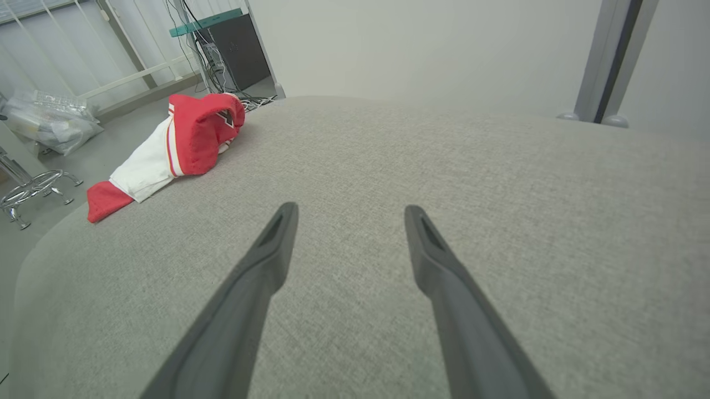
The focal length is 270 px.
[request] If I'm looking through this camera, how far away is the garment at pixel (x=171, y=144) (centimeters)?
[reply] 31 cm.
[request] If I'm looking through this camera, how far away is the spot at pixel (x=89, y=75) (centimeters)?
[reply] 210 cm.
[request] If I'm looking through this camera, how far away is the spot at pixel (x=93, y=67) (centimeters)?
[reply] 210 cm.
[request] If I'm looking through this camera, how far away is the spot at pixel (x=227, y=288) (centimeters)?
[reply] 7 cm.
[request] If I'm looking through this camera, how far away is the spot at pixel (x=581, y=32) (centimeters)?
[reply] 41 cm.
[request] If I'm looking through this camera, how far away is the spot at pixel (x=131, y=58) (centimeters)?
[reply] 223 cm.
